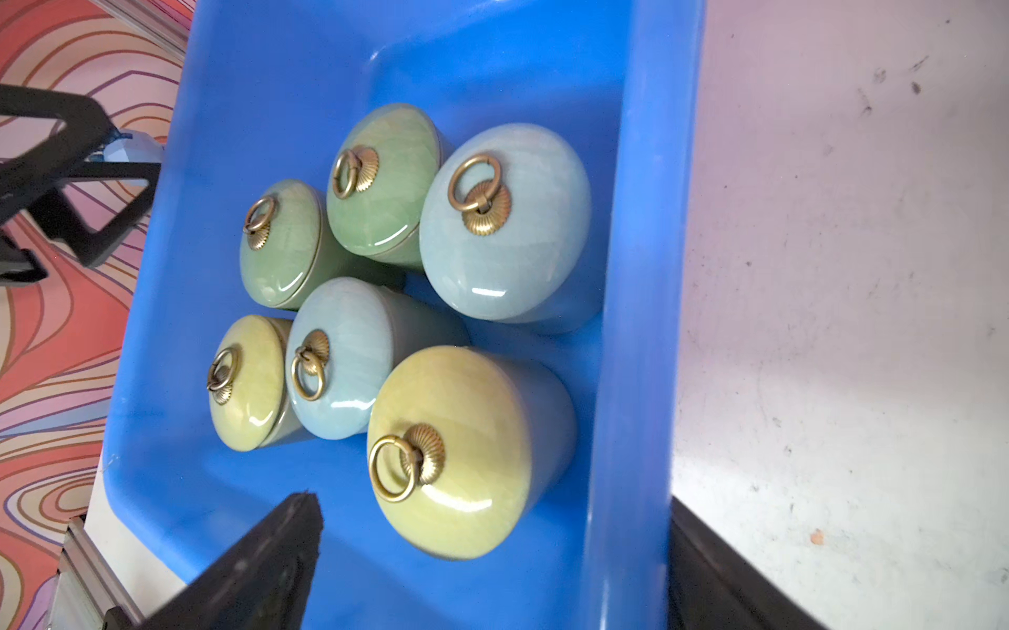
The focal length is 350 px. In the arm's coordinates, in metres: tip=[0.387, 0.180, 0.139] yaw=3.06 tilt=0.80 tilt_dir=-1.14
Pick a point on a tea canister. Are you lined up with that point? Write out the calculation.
Tea canister: at (471, 431)
Going straight down, the gripper lands at: (589, 451)
Offset right in the picture ~ -0.026 m
Offset up in the picture ~ 0.016 m
Picture right, in the arm's axes = (cos(yaw), sin(yaw)) = (cos(3.06), sin(3.06)) = (-0.997, 0.082)
Picture up, in the arm's axes = (-sin(yaw), cos(yaw)) = (-0.082, -0.997)
Move = offset right * picture right + offset up * picture up = -0.026 * (-0.997, 0.082) + 0.016 * (-0.082, -0.997) = (0.025, -0.018) m
Goal = tip + move = (0.387, 0.180) + (0.025, -0.018) = (0.412, 0.162) m
Length of the move = sqrt(0.025**2 + (-0.018)**2) = 0.031 m
Lined up (within 0.02 m)? 0.031 >= 0.02, so no
